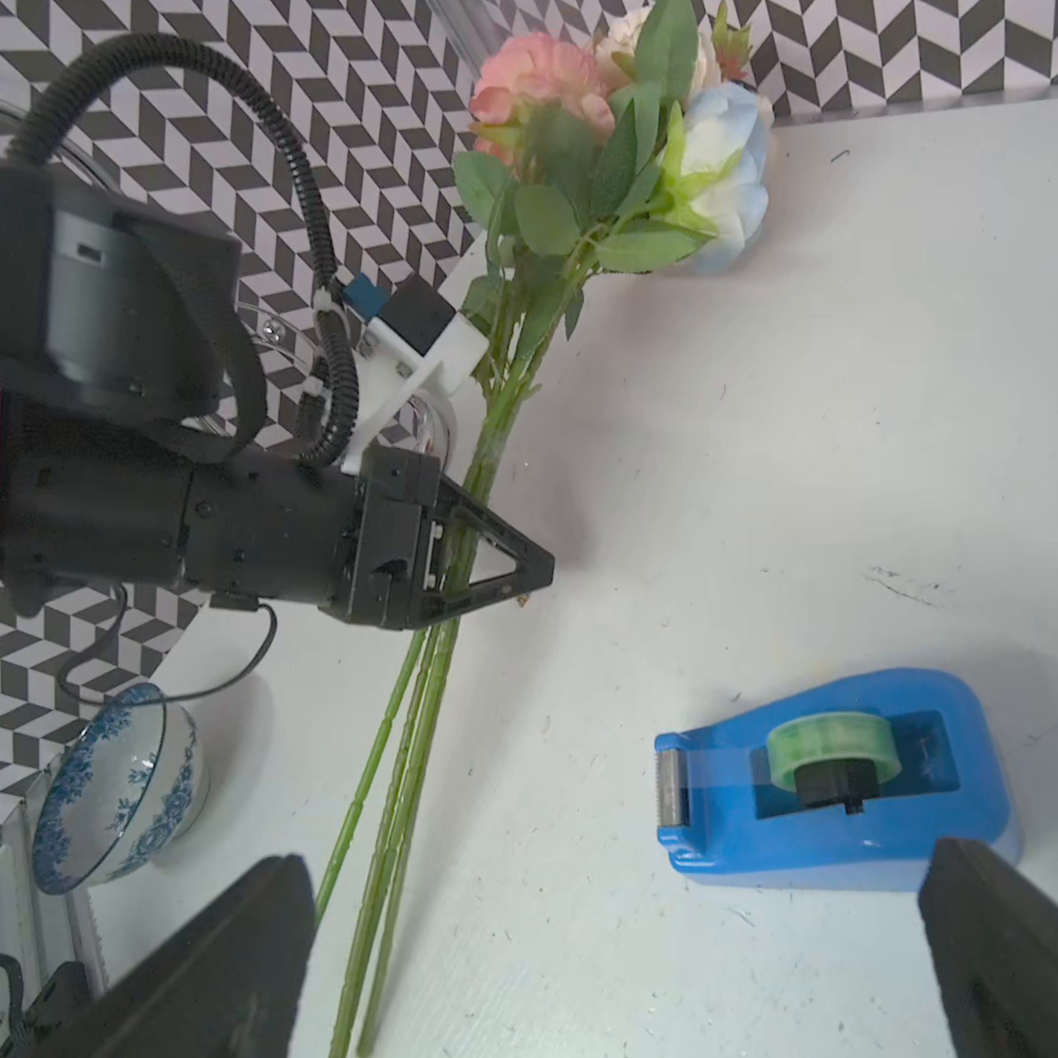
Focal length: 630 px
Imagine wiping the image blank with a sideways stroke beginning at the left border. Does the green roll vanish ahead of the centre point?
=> no
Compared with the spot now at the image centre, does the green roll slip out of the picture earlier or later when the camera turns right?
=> later
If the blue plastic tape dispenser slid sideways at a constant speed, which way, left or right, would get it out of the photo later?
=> left
